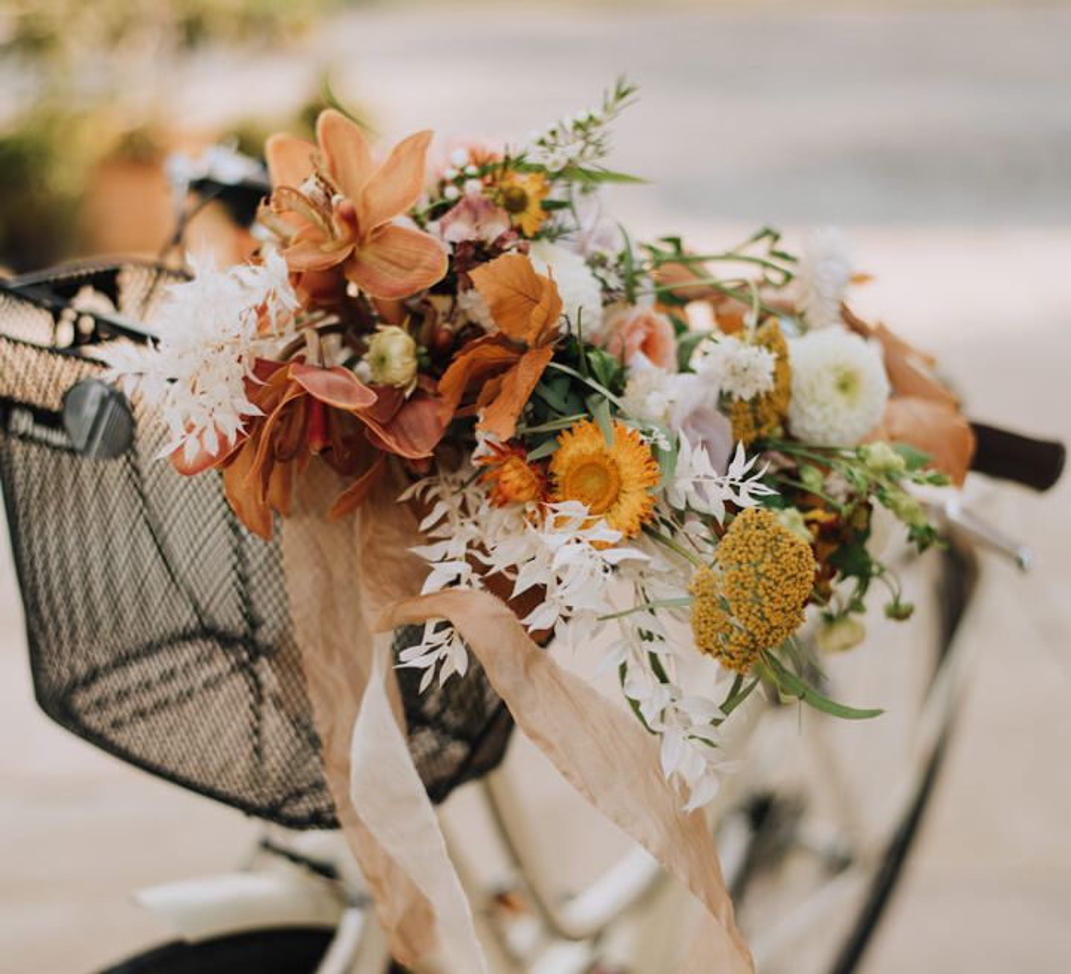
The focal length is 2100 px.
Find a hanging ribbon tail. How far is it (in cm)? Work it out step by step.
Position in the image: (351, 670)
Edges: (320, 465), (404, 964)
Span in pixels = √((404 − 320)² + (964 − 465)²) = 506 px
Physical span ≈ 27.5 cm
Distance from the camera = focal length × physical span ÷ span in pixels = 2100 × 27.5 ÷ 506 = 114.1 cm
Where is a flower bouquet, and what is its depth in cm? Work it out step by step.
Position in the image: (542, 474)
Edges: (198, 260), (875, 711)
Span in pixels = √((875 − 198)² + (711 − 260)²) = 813 px
Physical span ≈ 41.7 cm
Distance from the camera = focal length × physical span ÷ span in pixels = 2100 × 41.7 ÷ 813 = 107.7 cm
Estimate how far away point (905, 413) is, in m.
1.268
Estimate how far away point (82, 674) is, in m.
1.208
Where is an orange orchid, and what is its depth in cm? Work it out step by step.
Position in the image: (320, 434)
Edges: (183, 472), (441, 401)
Span in pixels = √((441 − 183)² + (472 − 401)²) = 268 px
Physical span ≈ 13.5 cm
Distance from the camera = focal length × physical span ÷ span in pixels = 2100 × 13.5 ÷ 268 = 105.8 cm
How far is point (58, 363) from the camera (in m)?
1.125
